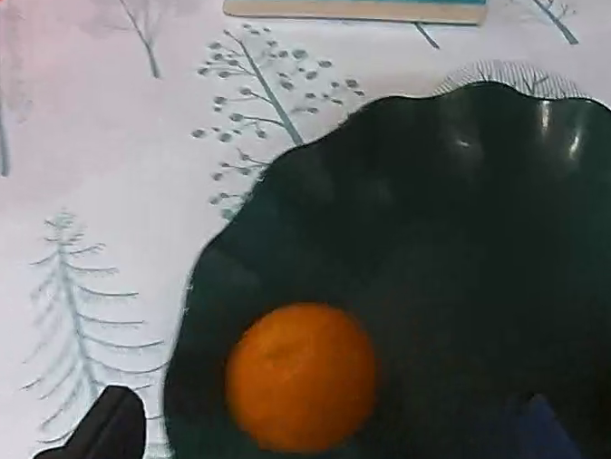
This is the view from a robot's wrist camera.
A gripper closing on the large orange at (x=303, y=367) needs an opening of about 0.045 m.
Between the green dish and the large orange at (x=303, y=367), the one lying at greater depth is the green dish.
